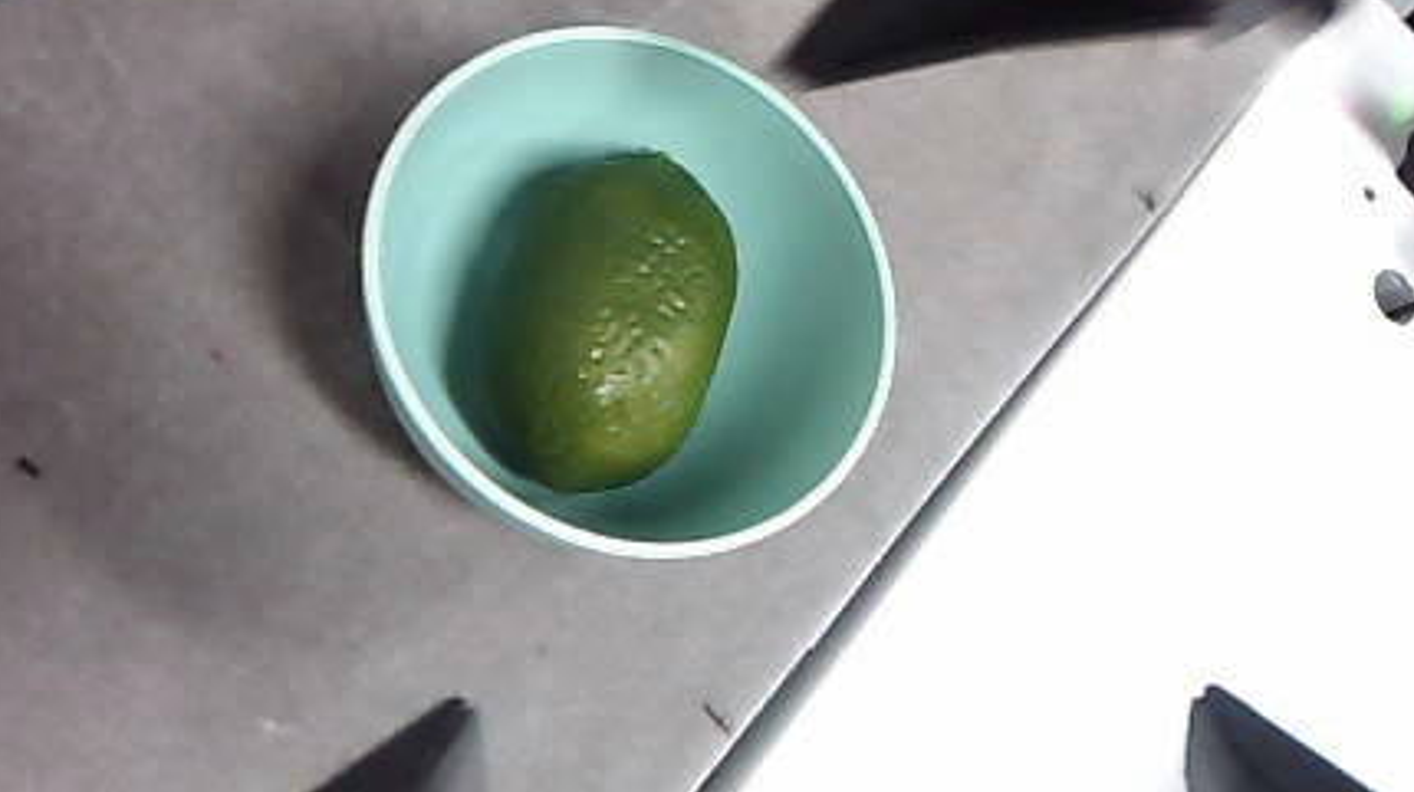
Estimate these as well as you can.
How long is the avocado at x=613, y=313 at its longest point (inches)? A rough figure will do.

3 in.

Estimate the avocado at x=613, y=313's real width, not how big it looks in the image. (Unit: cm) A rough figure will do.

5 cm.

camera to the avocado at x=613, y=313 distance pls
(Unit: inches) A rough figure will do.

13 in.

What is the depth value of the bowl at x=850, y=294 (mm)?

355 mm.

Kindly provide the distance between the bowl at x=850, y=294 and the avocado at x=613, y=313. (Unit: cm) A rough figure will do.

6 cm.

